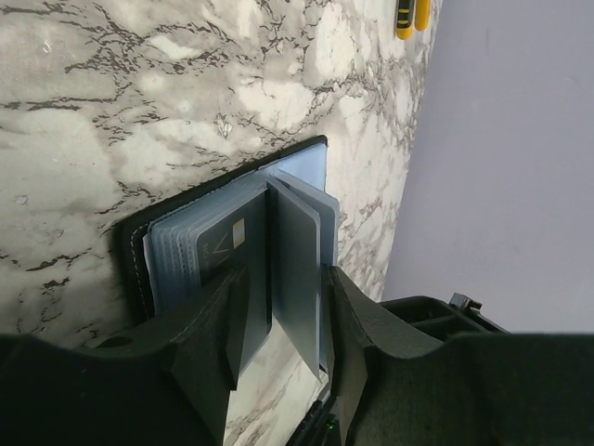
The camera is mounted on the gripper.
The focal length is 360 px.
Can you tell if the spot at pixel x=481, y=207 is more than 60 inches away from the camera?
no

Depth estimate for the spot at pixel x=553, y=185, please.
21 inches

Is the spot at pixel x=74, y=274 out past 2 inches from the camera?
yes

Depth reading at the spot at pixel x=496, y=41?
21 inches

